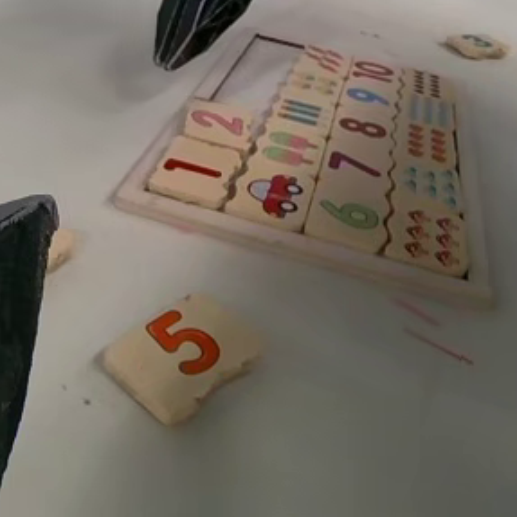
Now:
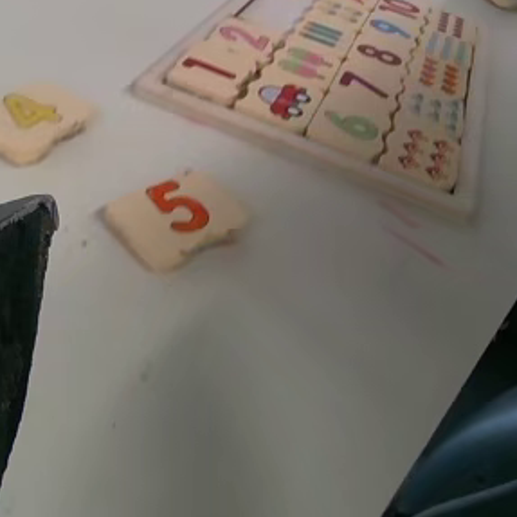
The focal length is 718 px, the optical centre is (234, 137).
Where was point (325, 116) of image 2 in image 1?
[320, 207]
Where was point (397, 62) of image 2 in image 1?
[382, 133]
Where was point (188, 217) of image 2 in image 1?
[196, 353]
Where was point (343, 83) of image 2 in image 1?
[332, 166]
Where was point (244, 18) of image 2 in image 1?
[217, 102]
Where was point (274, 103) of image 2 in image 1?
[266, 200]
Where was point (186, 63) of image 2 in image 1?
[167, 166]
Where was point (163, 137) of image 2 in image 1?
[154, 256]
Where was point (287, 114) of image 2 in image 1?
[281, 211]
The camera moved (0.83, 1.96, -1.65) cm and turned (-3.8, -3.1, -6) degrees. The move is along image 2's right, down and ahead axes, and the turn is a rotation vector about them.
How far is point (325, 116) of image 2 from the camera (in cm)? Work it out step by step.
Match in image 1: (320, 207)
Lens distortion: small
With the camera's turn undone = (320, 207) rotated by (3.8, 3.1, 6) degrees = (354, 170)
Parallax in y = 170 - 116 = 54 px
Pixels from centre = 170 - 137 = 33 px
Depth = (focal length * move down - pixels from centre * move ahead) / parallax = (718 * 1.96 - 33 * (-1.65)) / 54 = (1407.28 - (-54.45)) / 54 = 1461.73 / 54 = 27.1 cm
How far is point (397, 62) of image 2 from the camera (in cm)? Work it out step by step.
Match in image 1: (382, 133)
Lens distortion: small
With the camera's turn undone = (382, 133) rotated by (3.8, 3.1, 6) degrees = (425, 103)
Parallax in y = 103 - 62 = 41 px
Pixels from centre = 103 - 137 = -34 px
Depth = (focal length * move down - pixels from centre * move ahead) / parallax = (718 * 1.96 - (-34) * (-1.65)) / 41 = (1407.28 - 56.1) / 41 = 1351.18 / 41 = 33.0 cm
